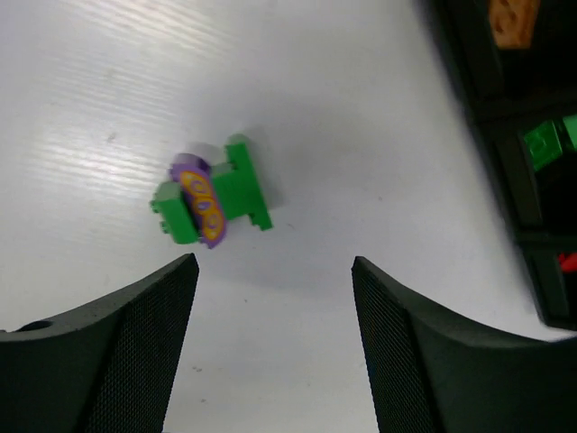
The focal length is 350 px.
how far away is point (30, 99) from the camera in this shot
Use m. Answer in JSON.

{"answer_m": 0.217}

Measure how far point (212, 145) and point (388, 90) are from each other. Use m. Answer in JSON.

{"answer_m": 0.134}

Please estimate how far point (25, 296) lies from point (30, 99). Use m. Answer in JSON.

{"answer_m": 0.147}

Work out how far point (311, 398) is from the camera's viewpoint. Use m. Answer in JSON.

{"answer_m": 0.365}

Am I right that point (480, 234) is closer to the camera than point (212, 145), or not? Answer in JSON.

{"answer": false}

